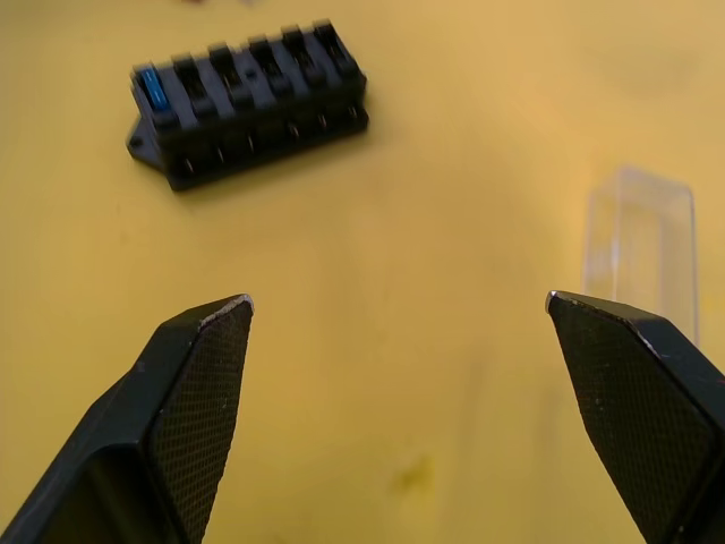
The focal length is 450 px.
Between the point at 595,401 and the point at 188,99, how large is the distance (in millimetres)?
170

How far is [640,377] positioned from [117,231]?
7.06 inches

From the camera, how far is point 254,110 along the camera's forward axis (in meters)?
0.175

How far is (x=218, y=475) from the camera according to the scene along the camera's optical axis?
78 millimetres

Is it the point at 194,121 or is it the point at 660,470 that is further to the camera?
the point at 194,121

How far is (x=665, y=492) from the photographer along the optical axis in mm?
65

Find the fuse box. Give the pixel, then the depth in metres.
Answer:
(247,99), 0.173 metres

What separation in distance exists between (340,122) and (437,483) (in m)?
0.148

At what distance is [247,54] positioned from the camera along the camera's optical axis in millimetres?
185

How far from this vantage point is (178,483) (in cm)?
6.3

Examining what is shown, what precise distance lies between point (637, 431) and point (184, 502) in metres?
0.072

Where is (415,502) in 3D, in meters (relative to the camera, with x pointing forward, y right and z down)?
(0.133, 0.017, 0.070)

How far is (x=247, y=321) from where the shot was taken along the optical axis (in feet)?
0.333

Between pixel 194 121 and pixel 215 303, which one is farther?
pixel 194 121

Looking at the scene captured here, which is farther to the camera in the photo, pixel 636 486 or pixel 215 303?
pixel 215 303

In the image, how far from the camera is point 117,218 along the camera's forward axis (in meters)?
0.178

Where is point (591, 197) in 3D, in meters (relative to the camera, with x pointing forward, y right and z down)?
(0.201, 0.107, -0.033)

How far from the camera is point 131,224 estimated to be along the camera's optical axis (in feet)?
0.582
